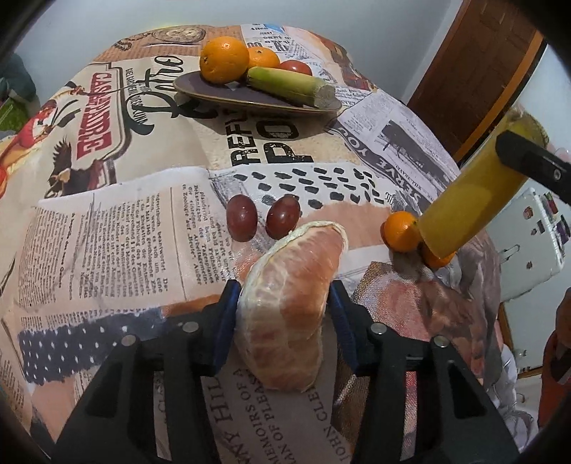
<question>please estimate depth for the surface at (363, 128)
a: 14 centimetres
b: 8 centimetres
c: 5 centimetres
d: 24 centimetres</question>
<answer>d: 24 centimetres</answer>
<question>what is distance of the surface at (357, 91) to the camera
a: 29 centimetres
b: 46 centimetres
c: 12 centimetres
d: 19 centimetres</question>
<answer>a: 29 centimetres</answer>
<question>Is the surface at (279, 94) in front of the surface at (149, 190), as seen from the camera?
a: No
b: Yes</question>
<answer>a: No</answer>
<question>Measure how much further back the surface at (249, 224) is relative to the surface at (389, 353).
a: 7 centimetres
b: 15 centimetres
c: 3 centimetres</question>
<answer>a: 7 centimetres</answer>
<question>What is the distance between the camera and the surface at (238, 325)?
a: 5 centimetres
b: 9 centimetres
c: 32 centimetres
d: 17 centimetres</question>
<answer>b: 9 centimetres</answer>
